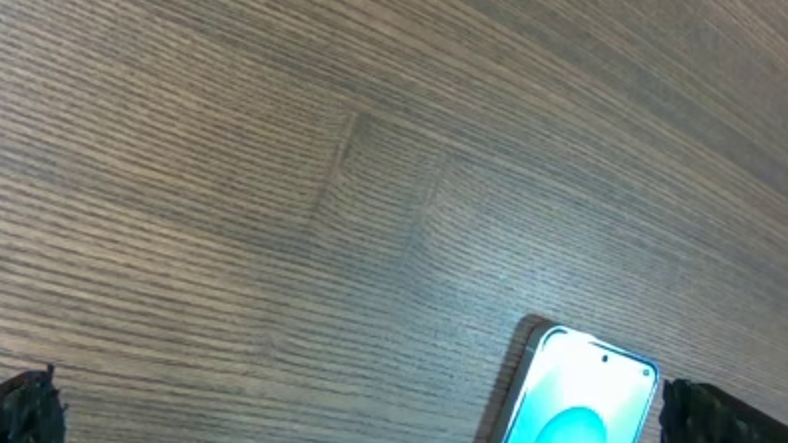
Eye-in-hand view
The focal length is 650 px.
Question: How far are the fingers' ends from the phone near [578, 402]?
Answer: 0.183m, roughly.

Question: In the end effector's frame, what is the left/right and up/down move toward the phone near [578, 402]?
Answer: Move 0.080m right and 0.115m down.

